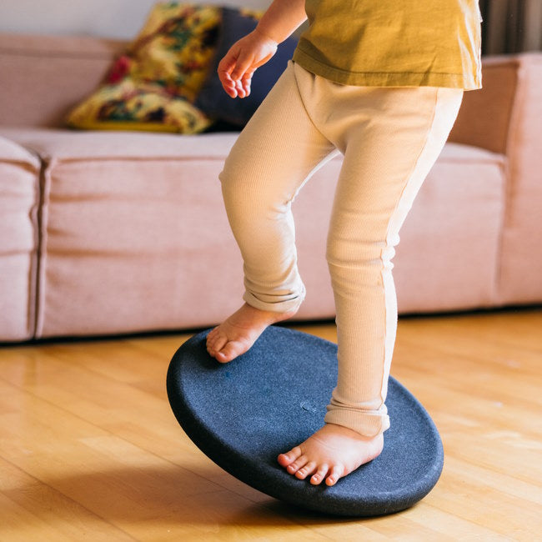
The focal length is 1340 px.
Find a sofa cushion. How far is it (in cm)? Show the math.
Position in the image: (454, 234)
Endpoints: (432, 309), (477, 148)
Size in pixels = √((477 - 432)² + (309 - 148)²) = 167 px
Real size ≈ 38.7 cm
Distance from the camera = focal length · real size / size in pixels = 1340 · 38.7 / 167 = 310.5 cm
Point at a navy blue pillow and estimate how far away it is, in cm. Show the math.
Position in the image: (259, 79)
Endpoints: (223, 122), (257, 21)
Size in pixels = √((257 - 223)² + (122 - 21)²) = 107 px
Real size ≈ 25.8 cm
Distance from the camera = focal length · real size / size in pixels = 1340 · 25.8 / 107 = 323.1 cm
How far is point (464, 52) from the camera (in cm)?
183.2
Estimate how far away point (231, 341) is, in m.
2.022
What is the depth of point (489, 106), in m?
3.209
